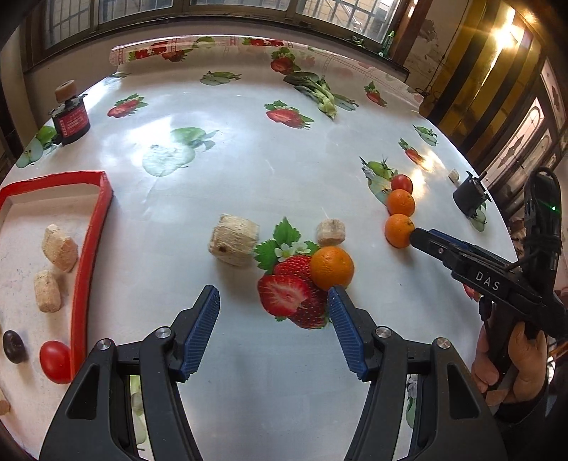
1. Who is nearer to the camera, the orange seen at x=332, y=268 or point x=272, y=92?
The orange seen at x=332, y=268 is nearer the lens.
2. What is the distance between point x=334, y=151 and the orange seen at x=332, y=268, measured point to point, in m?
Approximately 0.189 metres.
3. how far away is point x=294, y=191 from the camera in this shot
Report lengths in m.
About 0.215 metres from the camera.
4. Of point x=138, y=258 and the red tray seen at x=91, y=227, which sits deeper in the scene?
Point x=138, y=258 is farther.
